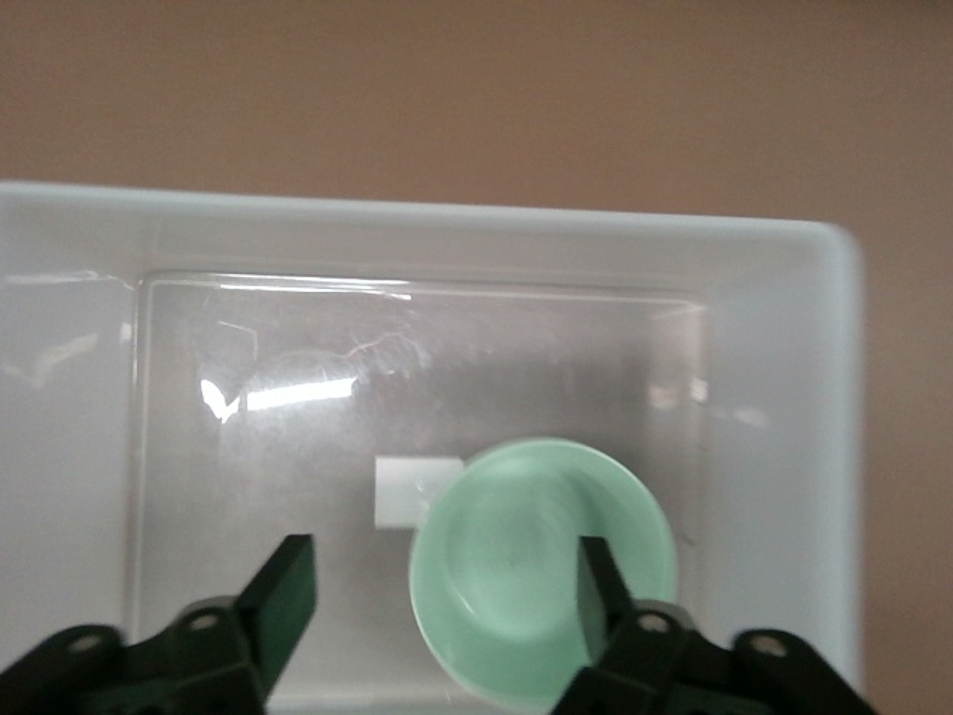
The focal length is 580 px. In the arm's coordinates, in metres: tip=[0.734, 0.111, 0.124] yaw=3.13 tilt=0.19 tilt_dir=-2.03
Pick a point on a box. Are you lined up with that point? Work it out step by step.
Box: pixel (448, 224)
Going straight down, the gripper lands at: (441, 513)
Gap right in the image ≈ 0.004 m
Gap up in the image ≈ 0.119 m
Image right, in the arm's axes = (cos(yaw), sin(yaw)) = (cos(3.13), sin(3.13)) = (-1.000, 0.012)
Image up, in the arm's axes = (-sin(yaw), cos(yaw)) = (-0.012, -1.000)
Move = gap right · image right + gap up · image up = 0.004 · (-1.000, 0.012) + 0.119 · (-0.012, -1.000) = (-0.005, -0.119) m
Target = tip + move = (0.734, 0.111) + (-0.005, -0.119) = (0.729, -0.008) m
Distance to move = √((-0.005)² + (-0.119)²) = 0.119 m
Lined up (within 0.02 m)? 0.119 ≥ 0.02, so no
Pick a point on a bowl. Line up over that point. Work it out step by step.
Bowl: pixel (538, 562)
Going straight down, the gripper lands at: (441, 513)
Gap right in the image ≈ 0.051 m
Gap up in the image ≈ -0.032 m
Image right, in the arm's axes = (cos(yaw), sin(yaw)) = (cos(3.13), sin(3.13)) = (-1.000, 0.012)
Image up, in the arm's axes = (-sin(yaw), cos(yaw)) = (-0.012, -1.000)
Move = gap right · image right + gap up · image up = 0.051 · (-1.000, 0.012) + (-0.032) · (-0.012, -1.000) = (-0.051, 0.033) m
Target = tip + move = (0.734, 0.111) + (-0.051, 0.033) = (0.683, 0.144) m
Distance to move = √((-0.051)² + 0.033²) = 0.061 m
Lined up to begin with (within 0.02 m)? 0.061 ≥ 0.02, so no
